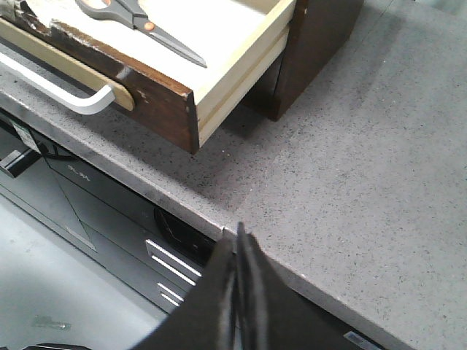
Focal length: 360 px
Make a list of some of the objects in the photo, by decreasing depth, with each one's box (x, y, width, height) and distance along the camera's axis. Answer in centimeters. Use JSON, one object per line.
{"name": "gray scissors", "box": [75, 0, 132, 68], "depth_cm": 39.4}
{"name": "wooden drawer box", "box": [0, 0, 363, 153], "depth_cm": 34.9}

